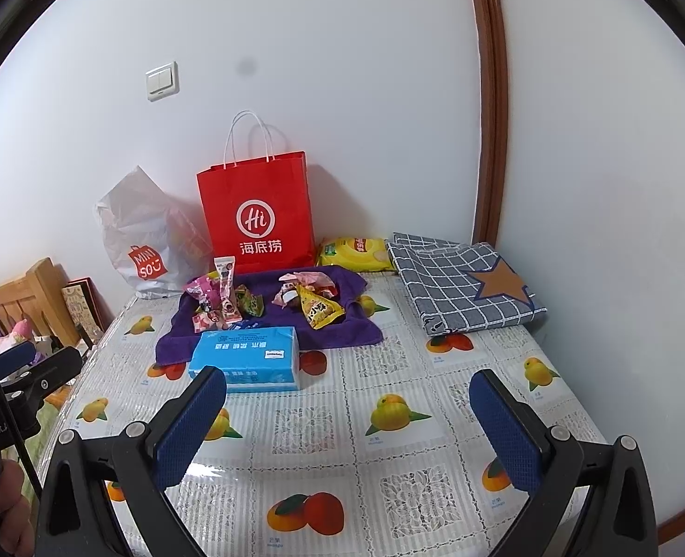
how much farther is the spot at [368, 195] compared to the spot at [188, 296]
I need it in centimetres.
Answer:
15.0cm
Would the spot at [174, 291] be more than 38cm from the camera in this shot?
Answer:
Yes
In this picture, how far from the camera is the spot at [314, 150]? I need it in centimetres.
Answer:
62.3cm
the camera and the spot at [462, 271] more than 100cm apart?
Answer:
No
What depth does the camera see the spot at [551, 401] at? I need it in centimetres.
Answer:
30.5cm
how far away is the spot at [541, 216] from the camera in this shot
I need it in centimetres.
Answer:
49.7cm
Between the spot at [314, 150] and the spot at [188, 296], how far is it? I need it in centimetres.
Answer:
43.1cm
